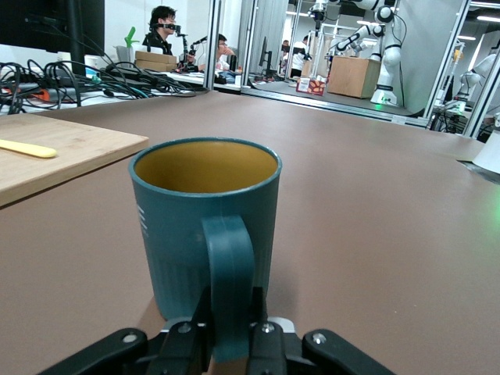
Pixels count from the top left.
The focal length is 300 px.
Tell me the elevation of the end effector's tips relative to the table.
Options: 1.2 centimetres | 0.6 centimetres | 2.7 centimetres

2.7 centimetres

